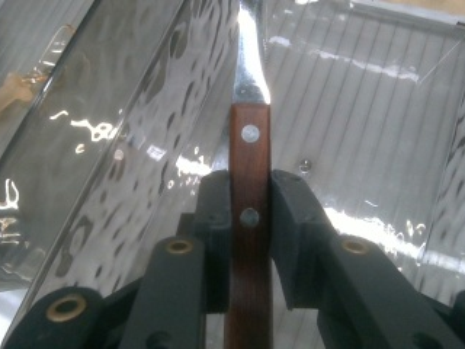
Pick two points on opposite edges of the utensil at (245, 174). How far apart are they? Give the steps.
True size ≈ 1.1 cm
Edge pixels: (231, 174), (268, 174)
Apparent size = 268 - 231 = 37 px
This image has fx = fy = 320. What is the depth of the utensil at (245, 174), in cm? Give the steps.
Depth = focal length × true size / apparent size = 320 × 1.1 / 37 = 9.5 cm
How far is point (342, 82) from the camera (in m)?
0.20
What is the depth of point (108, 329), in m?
0.06
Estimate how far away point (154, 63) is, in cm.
13.2
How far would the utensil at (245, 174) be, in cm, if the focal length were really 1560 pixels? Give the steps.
Depth = focal length × true size / apparent size = 1560 × 1.1 / 37 = 46.4 cm
